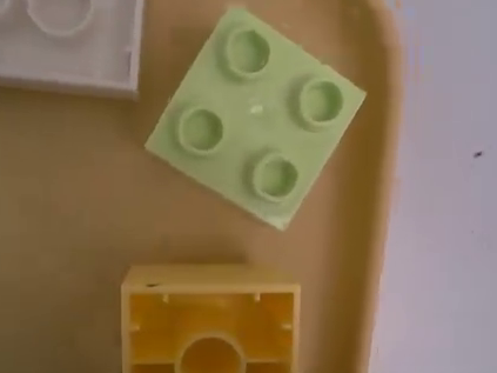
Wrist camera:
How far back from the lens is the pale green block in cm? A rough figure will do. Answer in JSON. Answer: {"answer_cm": 9}
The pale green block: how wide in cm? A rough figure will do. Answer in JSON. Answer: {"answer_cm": 3}
